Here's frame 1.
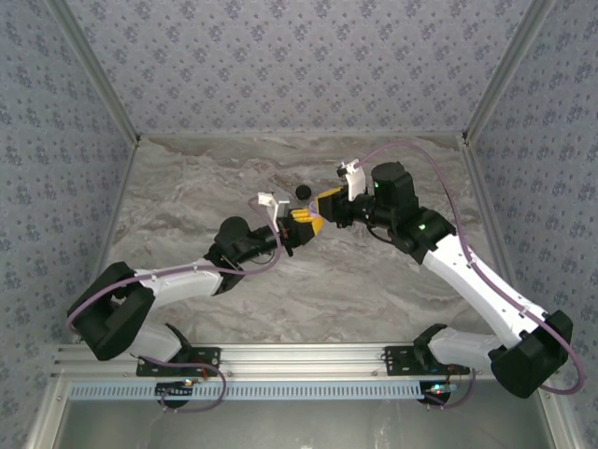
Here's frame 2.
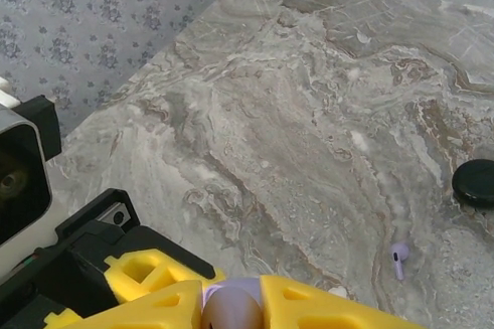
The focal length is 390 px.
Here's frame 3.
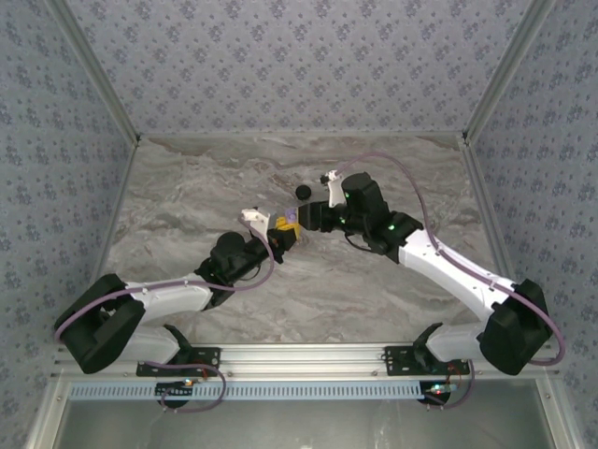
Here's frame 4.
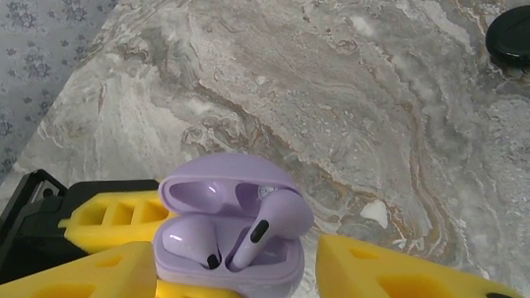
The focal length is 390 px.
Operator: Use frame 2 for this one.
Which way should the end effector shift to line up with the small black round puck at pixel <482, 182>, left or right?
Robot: Right.
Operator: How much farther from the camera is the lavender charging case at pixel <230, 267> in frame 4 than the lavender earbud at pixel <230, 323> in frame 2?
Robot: 3.5 centimeters.
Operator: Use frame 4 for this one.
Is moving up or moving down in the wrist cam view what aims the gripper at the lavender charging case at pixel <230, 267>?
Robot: Down.
